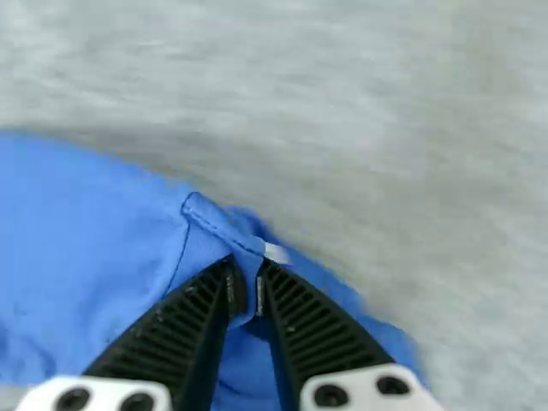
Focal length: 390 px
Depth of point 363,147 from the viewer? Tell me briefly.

166 millimetres from the camera.

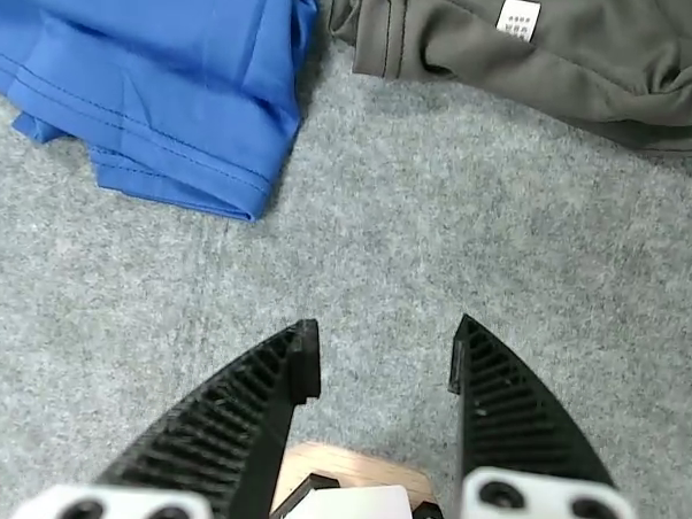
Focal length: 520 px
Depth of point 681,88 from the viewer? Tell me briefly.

226 millimetres from the camera.

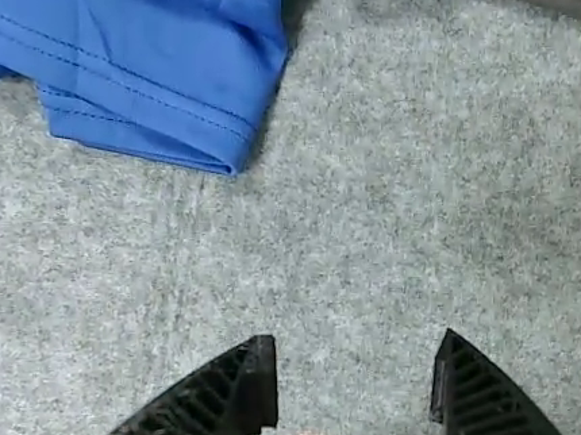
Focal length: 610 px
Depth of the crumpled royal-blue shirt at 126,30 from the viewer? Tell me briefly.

220 millimetres from the camera.

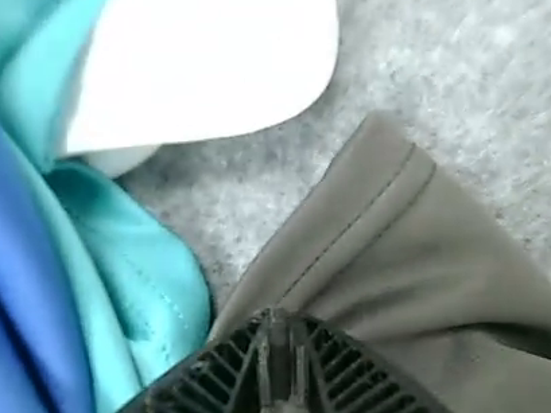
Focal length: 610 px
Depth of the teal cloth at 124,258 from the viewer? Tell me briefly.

128 millimetres from the camera.

